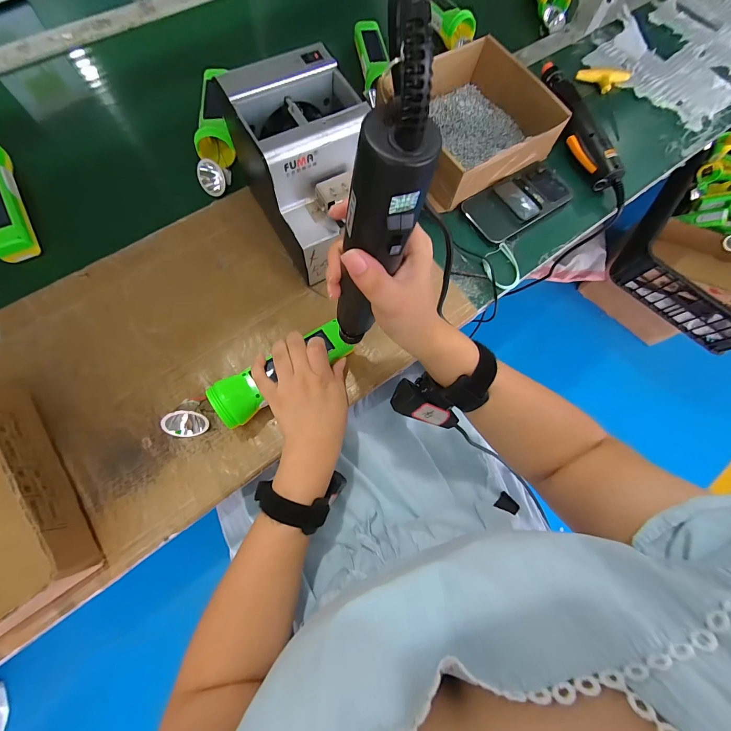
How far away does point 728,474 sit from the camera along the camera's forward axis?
114.6 centimetres

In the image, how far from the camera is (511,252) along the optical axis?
1.517ft

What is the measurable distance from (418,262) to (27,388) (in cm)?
43.5

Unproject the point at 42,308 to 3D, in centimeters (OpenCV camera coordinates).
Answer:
(-38.1, -6.7, 39.6)

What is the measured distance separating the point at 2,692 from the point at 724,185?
229.7 centimetres

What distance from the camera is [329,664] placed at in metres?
0.18

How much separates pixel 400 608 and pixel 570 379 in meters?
1.45

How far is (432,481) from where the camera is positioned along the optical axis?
42.4 cm

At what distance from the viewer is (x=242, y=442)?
371 millimetres

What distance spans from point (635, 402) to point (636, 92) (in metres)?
1.13

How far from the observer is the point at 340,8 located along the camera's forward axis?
0.67 metres

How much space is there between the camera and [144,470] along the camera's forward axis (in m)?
0.36

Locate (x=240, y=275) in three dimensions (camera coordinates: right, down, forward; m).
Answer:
(-0.161, -0.115, 0.432)

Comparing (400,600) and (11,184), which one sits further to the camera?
(11,184)

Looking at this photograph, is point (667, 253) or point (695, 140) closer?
point (695, 140)

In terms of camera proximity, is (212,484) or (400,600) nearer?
(400,600)

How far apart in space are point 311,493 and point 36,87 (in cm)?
95.4

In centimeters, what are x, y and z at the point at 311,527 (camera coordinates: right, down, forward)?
(-5.2, 15.6, 32.2)

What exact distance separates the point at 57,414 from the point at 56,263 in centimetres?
64.8

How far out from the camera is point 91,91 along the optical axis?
68.7 cm

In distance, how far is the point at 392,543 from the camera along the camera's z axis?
0.32 m

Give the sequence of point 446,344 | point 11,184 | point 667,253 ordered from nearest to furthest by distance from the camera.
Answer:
1. point 446,344
2. point 11,184
3. point 667,253

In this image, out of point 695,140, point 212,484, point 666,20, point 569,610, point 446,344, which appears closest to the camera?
point 569,610
